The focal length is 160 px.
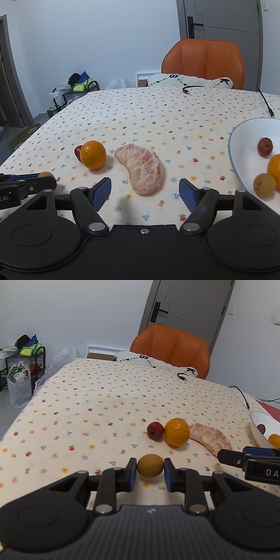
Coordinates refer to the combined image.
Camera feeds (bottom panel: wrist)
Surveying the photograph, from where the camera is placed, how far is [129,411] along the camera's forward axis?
27.5 cm

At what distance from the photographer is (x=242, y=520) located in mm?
43

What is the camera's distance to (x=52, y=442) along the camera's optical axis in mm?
180

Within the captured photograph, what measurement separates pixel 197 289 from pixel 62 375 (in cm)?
174.9

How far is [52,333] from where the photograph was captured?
1359 mm

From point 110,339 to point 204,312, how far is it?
108.5 cm

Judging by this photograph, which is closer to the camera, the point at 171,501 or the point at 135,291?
the point at 171,501

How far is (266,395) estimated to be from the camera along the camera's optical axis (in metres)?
0.91

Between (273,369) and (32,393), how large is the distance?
2.15m

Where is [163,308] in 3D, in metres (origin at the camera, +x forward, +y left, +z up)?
(1.345, -0.217, 1.151)

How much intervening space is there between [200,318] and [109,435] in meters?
1.80

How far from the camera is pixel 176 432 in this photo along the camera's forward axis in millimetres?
207

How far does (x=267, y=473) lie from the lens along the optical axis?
0.11 metres

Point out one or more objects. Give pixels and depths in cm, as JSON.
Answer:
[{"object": "flowered tablecloth", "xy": [92, 409], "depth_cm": 25.6}, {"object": "small yellow-brown fruit", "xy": [150, 465], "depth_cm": 14.7}, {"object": "white cushion", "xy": [153, 361], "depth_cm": 85.1}, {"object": "red fruit", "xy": [154, 431], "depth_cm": 21.9}, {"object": "bowl", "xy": [276, 426], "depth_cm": 32.7}, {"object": "orange chair", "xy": [172, 346], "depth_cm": 90.6}]

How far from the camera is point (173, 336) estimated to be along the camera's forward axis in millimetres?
888

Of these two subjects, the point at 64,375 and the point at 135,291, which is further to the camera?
the point at 135,291

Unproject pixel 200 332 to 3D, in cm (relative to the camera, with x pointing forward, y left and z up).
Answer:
(151.7, -66.1, 99.9)

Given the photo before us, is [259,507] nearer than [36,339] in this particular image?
Yes
